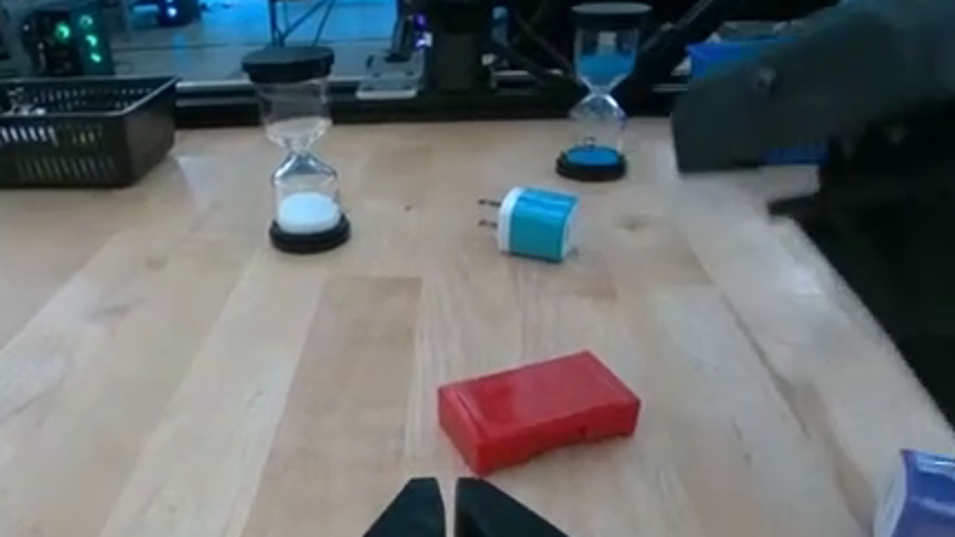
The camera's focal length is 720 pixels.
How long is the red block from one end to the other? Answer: Approximately 6.4 cm.
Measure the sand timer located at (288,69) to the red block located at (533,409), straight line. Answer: Approximately 21.3 cm.
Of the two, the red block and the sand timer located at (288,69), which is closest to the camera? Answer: The red block.
